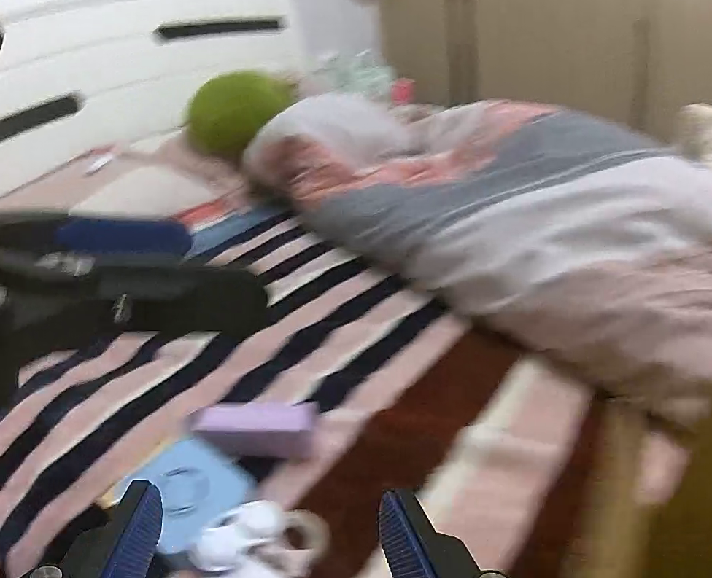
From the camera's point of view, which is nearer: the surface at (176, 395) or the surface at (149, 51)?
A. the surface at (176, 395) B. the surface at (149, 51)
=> A.
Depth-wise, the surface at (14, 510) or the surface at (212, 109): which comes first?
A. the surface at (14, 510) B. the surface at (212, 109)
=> A.
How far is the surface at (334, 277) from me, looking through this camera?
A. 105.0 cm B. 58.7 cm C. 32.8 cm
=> B.
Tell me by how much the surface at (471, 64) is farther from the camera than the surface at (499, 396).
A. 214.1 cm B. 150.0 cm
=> B.
